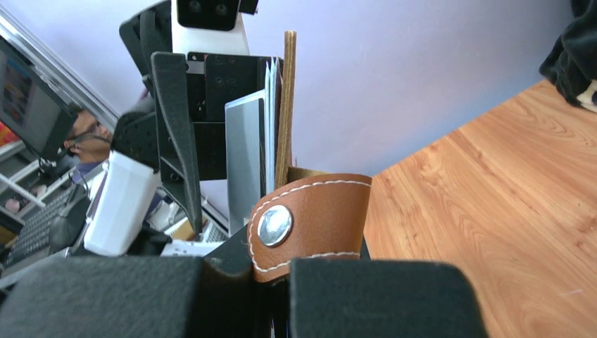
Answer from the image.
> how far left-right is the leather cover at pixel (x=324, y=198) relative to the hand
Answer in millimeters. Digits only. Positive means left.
-13
